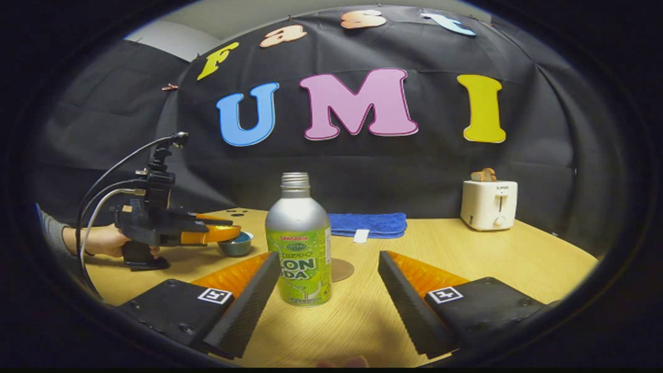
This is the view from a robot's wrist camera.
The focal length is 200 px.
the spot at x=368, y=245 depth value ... 16.0 inches
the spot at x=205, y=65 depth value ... 25.9 inches
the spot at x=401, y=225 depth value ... 18.7 inches
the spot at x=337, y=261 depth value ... 13.3 inches
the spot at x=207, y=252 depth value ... 13.3 inches
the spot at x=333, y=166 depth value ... 24.3 inches
